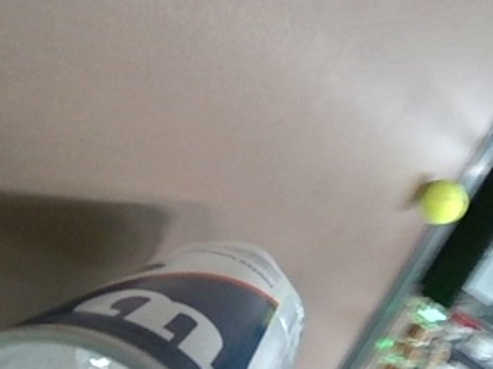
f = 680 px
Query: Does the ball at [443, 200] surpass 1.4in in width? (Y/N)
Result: Y
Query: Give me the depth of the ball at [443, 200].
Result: 87.4cm
